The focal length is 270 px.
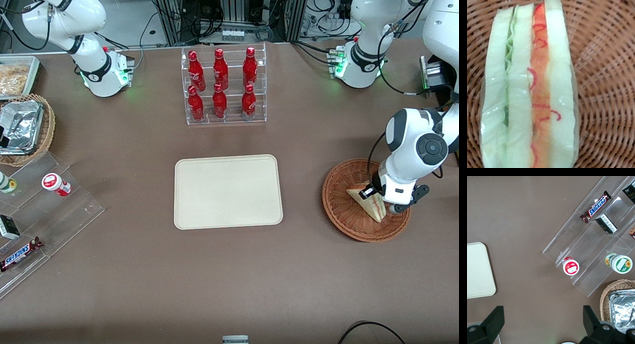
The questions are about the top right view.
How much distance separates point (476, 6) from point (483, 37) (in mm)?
24

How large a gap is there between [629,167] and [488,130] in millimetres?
147

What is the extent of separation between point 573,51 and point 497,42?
76 mm

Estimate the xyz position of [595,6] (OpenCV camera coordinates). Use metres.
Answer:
(0.033, -0.058, 0.205)

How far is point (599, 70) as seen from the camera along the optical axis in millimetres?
213

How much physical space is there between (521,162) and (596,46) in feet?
0.377

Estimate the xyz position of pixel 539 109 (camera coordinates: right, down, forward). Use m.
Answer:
(-0.005, 0.013, 0.136)

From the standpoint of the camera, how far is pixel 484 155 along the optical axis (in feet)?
0.430

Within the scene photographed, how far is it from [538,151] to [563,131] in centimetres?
1.5

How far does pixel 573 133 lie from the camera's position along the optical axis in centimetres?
13.6

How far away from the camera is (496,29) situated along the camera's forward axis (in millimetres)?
156

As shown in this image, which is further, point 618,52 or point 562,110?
point 618,52

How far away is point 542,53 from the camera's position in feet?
0.482

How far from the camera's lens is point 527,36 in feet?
0.497

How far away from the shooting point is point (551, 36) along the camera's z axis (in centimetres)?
15.1

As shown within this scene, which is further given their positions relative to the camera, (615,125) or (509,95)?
(615,125)

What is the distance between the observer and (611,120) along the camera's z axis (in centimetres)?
22.3

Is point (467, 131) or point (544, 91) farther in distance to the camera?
point (467, 131)

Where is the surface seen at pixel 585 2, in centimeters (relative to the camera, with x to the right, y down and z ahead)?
(2.6, -6.1, 20.4)

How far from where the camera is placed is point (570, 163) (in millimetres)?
131

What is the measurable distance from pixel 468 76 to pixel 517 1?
71 millimetres
